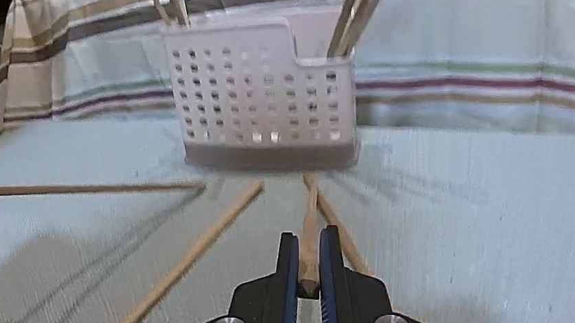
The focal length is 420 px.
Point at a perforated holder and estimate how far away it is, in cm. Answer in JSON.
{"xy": [258, 95], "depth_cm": 39.1}
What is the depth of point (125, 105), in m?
0.717
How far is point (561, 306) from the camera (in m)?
0.209
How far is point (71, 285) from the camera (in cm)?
26.5
